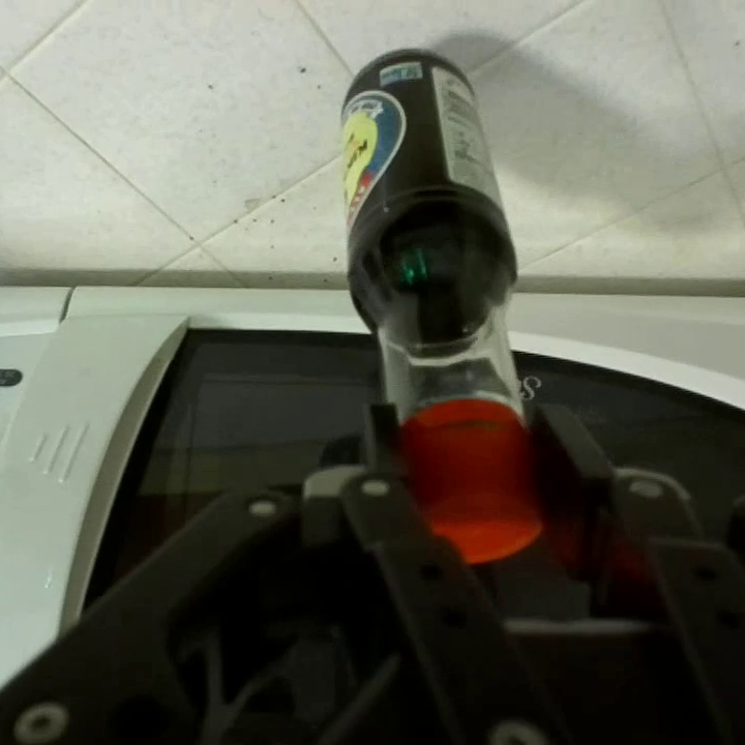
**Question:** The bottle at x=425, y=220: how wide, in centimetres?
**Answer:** 3.9 centimetres.

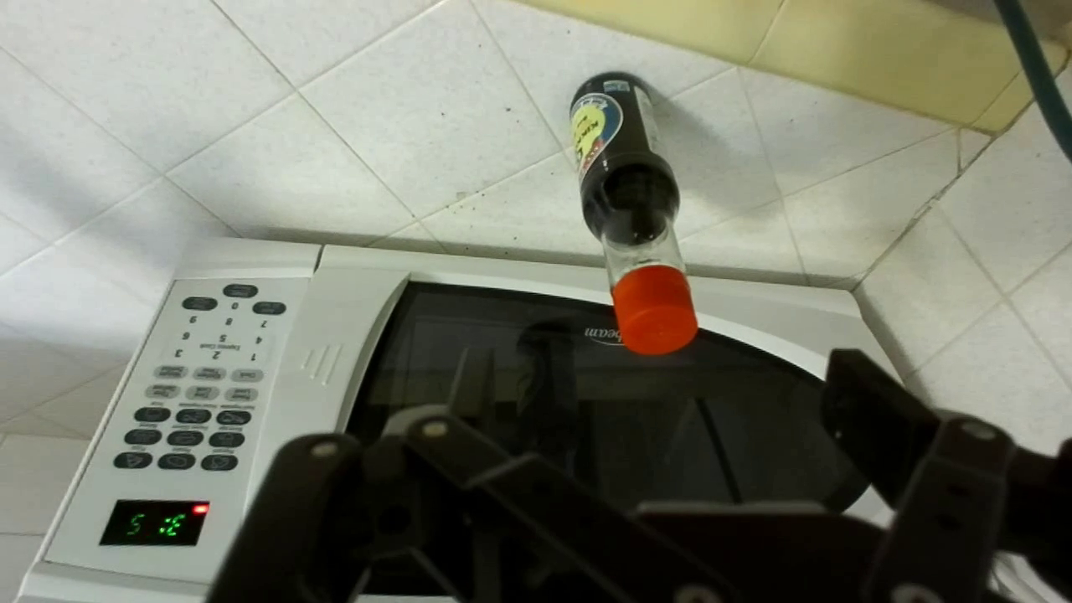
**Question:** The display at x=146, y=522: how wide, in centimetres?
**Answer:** 1.9 centimetres.

